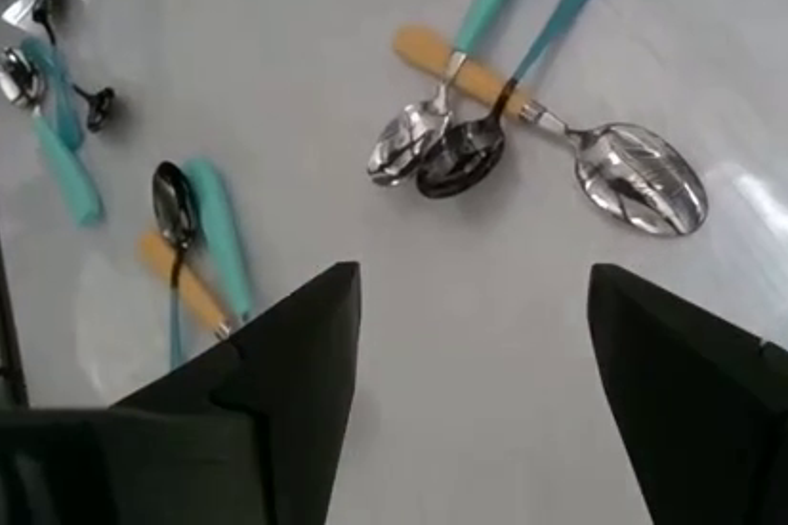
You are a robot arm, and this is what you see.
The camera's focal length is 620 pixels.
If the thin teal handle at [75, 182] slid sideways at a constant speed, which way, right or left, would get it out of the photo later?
right
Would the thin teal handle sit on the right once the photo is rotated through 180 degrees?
yes
